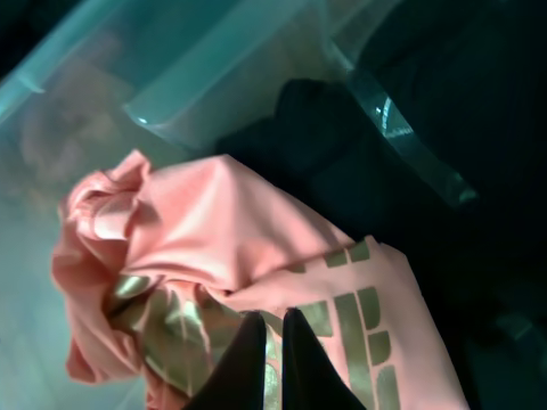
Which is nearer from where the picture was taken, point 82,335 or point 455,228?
point 82,335

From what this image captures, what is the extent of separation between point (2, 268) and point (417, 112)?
0.276 metres

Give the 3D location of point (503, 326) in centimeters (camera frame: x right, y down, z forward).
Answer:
(10.6, 5.6, 17.0)

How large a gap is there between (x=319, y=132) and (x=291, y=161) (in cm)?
1.9

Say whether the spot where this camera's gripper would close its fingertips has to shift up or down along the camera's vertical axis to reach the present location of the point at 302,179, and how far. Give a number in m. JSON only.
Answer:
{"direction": "up", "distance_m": 0.047}

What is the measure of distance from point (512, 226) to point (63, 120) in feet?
0.818

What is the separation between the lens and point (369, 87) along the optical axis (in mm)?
173

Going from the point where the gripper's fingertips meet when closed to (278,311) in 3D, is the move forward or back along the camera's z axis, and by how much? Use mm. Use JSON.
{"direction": "forward", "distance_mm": 47}

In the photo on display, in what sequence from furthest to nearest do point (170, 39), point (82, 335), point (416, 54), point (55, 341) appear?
point (55, 341)
point (170, 39)
point (416, 54)
point (82, 335)

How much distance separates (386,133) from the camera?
0.171m

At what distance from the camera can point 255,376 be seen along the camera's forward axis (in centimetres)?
6.4

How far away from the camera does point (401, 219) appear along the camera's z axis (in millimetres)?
172

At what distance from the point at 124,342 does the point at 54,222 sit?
0.451 ft

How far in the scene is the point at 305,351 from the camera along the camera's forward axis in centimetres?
7.0

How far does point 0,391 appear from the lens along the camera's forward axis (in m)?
0.260

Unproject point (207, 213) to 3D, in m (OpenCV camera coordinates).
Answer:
(-0.026, 0.003, 0.145)

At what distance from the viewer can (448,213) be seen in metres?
0.167

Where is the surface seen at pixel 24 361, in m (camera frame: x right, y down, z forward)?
(-0.173, 0.109, 0.256)

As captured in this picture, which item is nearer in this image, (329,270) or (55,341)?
(329,270)

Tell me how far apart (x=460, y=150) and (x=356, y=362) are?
0.330 feet

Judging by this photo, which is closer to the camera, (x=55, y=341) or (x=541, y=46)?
(x=541, y=46)

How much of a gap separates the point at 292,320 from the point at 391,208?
0.105 metres

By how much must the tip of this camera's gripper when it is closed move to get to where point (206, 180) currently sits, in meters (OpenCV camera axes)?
(-0.026, -0.044, 0.052)

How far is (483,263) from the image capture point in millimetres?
170

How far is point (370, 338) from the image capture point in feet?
0.456

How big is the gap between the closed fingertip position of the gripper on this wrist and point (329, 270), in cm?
5.4

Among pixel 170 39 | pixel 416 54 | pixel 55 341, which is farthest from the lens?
pixel 55 341
